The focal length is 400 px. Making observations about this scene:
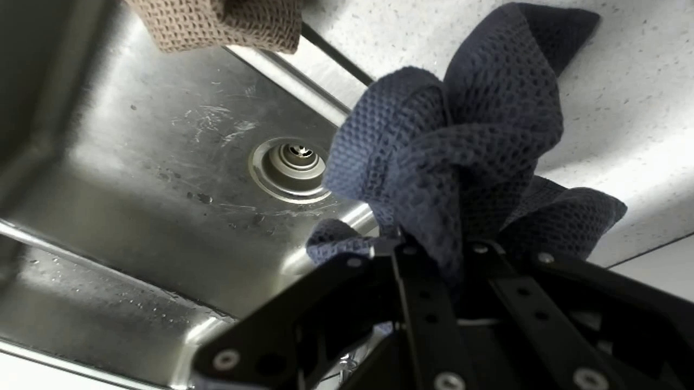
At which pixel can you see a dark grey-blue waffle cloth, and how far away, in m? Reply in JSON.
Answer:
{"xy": [483, 124], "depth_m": 0.133}

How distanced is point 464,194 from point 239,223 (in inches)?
19.28

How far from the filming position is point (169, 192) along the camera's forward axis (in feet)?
1.805

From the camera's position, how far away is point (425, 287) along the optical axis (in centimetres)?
10.1

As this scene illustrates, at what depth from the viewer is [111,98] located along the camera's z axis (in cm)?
45.1

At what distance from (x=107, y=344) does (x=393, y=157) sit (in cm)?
92.2

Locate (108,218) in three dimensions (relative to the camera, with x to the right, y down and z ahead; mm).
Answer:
(-319, 30, 527)

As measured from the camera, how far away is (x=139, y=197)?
549mm

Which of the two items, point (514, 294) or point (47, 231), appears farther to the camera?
point (47, 231)

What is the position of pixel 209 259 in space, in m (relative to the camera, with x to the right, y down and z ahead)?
(-0.206, 0.094, 0.585)

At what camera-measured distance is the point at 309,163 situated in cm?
49.8

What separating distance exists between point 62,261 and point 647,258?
0.870m

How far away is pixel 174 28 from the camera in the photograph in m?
0.209

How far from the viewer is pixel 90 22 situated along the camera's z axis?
37.4 cm

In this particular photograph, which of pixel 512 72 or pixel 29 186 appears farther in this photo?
pixel 29 186

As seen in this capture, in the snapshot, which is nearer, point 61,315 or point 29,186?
point 29,186

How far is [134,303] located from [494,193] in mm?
837

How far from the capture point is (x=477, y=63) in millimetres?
147
